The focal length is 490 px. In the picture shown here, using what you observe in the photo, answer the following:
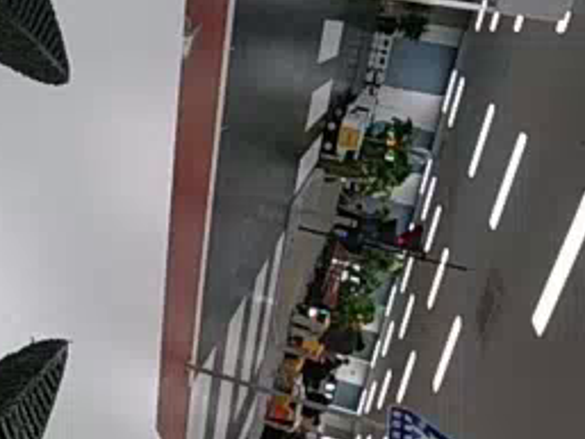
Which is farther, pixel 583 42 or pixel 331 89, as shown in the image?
pixel 331 89

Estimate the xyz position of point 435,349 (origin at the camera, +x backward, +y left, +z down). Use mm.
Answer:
(-7981, -2265, 2061)

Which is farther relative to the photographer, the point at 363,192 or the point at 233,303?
the point at 363,192

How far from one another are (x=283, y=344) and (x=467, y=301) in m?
3.305

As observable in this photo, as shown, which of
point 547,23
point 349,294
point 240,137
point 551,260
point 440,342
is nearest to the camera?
point 240,137

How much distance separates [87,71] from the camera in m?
0.352

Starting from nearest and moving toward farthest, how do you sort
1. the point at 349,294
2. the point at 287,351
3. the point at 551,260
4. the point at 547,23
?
the point at 551,260 < the point at 547,23 < the point at 287,351 < the point at 349,294

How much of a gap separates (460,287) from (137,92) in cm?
755.8

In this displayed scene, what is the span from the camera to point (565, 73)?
17.239ft

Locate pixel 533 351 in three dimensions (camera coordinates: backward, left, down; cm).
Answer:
(-440.4, -209.5, 115.0)

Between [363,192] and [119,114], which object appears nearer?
[119,114]

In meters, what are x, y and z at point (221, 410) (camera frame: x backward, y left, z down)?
(-5.272, 0.764, 2.050)

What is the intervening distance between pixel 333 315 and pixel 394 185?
3.087 m

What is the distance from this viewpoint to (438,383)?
7.375m

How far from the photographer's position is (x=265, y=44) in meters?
3.833

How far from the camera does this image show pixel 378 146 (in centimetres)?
985.1

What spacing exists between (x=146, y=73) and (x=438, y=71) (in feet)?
41.916

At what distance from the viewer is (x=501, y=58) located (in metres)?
8.397

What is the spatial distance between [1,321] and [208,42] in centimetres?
262.2

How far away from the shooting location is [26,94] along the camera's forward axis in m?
0.297

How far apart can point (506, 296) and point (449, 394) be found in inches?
79.75

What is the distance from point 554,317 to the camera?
4186 millimetres

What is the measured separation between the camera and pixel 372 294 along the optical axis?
37.734 feet
